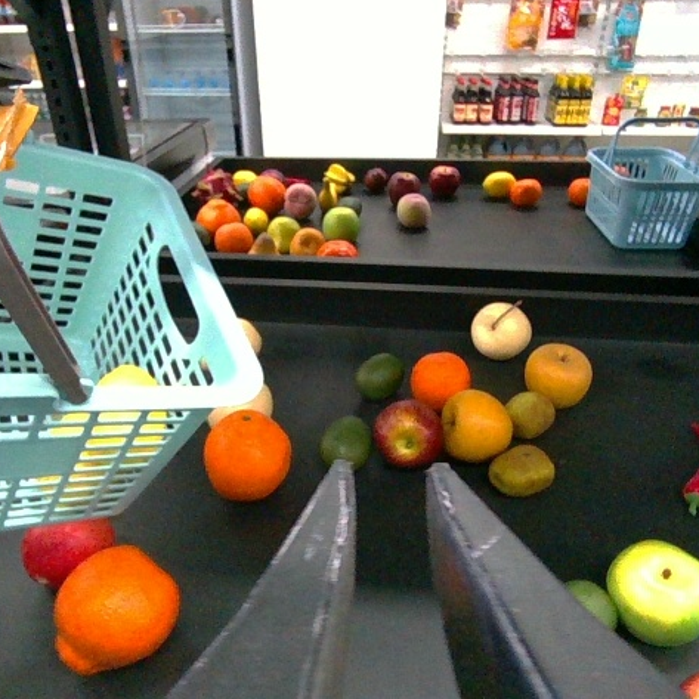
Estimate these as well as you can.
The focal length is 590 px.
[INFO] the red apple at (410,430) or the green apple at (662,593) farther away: the red apple
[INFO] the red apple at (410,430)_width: 3.1 inches
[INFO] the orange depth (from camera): 24.2 inches
